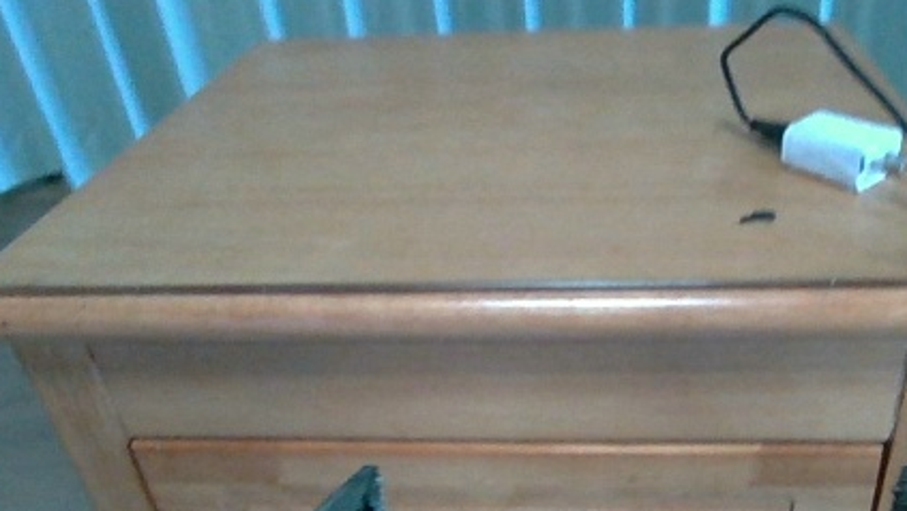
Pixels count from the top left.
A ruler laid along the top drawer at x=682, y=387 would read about 37.0cm.
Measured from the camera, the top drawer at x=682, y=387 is 38.5cm away.
